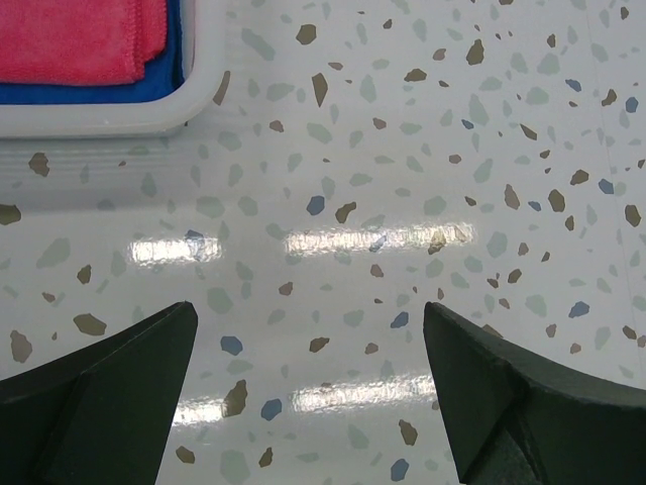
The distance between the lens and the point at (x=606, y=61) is 0.34m.
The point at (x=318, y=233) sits 0.29m from the camera.
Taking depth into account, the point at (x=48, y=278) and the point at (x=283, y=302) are 0.15m apart.
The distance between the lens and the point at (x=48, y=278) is 0.26m.
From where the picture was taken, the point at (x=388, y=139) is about 0.30m away.
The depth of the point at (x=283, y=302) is 0.28m.
